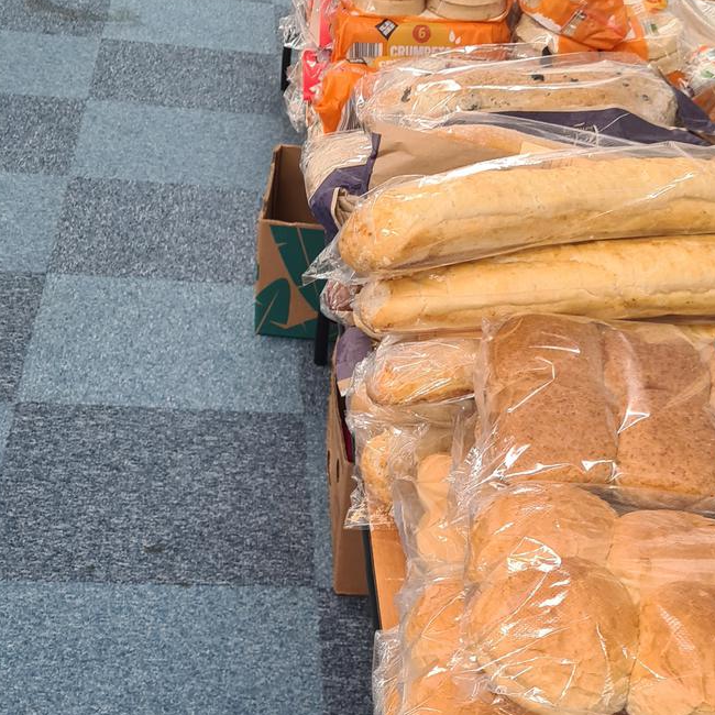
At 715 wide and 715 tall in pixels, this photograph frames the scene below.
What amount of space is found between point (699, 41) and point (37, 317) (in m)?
1.41

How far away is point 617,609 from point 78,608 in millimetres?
1292

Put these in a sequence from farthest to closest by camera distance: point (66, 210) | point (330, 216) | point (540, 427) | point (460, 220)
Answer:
point (66, 210) > point (330, 216) > point (460, 220) > point (540, 427)

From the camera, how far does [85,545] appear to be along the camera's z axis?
6.58 feet

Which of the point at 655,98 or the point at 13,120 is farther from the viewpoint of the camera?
the point at 13,120

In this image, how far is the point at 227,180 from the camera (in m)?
3.32

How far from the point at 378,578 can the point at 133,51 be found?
3.27 metres

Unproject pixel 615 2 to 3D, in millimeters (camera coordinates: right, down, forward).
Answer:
(397, -542, 1907)

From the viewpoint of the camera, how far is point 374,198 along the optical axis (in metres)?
1.11

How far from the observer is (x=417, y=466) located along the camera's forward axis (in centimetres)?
111

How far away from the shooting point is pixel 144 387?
7.94ft

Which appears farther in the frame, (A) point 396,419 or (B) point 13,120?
(B) point 13,120

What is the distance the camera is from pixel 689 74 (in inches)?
75.8

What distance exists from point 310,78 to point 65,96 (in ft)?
5.40

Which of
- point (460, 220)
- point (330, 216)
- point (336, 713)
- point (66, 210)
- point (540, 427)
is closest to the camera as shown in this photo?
point (540, 427)

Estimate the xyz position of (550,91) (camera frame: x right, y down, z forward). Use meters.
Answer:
(0.24, -0.33, 1.54)

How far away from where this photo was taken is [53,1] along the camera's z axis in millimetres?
4390

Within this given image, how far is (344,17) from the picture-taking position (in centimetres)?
195

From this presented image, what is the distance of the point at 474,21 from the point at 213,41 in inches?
94.3

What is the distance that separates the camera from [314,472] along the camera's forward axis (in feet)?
7.30

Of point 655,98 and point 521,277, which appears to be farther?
point 655,98

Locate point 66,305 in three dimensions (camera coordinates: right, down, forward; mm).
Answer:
(-606, -105, 2679)

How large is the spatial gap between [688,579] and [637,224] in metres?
0.42
